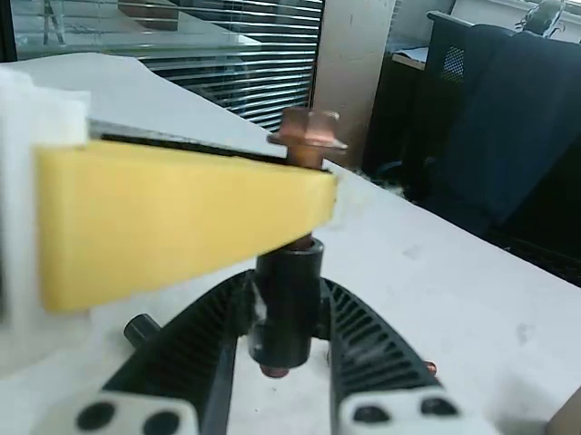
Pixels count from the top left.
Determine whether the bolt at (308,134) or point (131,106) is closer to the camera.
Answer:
bolt at (308,134)
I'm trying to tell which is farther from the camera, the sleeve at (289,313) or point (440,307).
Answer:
point (440,307)
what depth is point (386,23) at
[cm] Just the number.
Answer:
125.0
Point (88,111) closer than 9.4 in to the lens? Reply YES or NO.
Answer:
NO
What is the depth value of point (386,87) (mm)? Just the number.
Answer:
1427
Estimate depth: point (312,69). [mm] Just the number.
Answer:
1050
